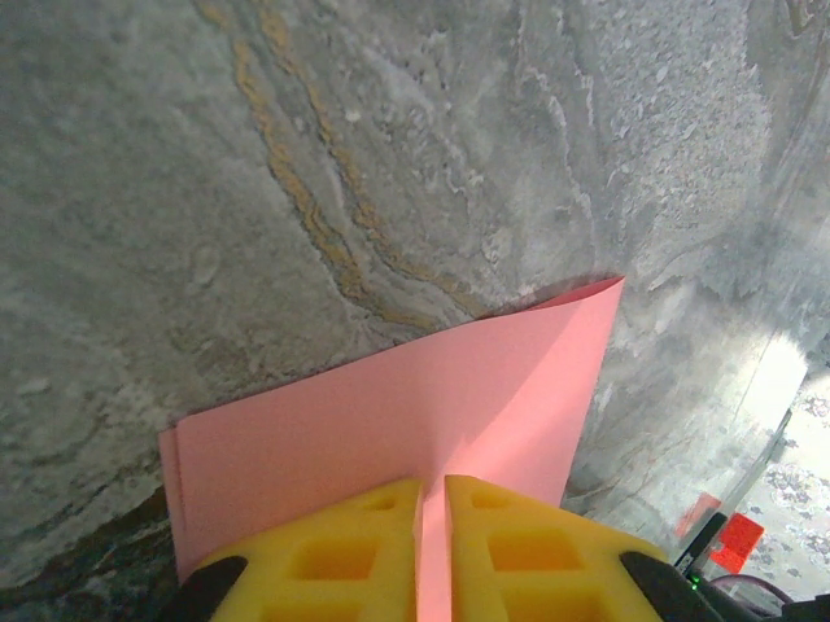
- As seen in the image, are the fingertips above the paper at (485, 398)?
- No.
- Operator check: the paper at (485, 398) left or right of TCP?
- Right.
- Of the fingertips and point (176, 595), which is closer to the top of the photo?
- The fingertips.
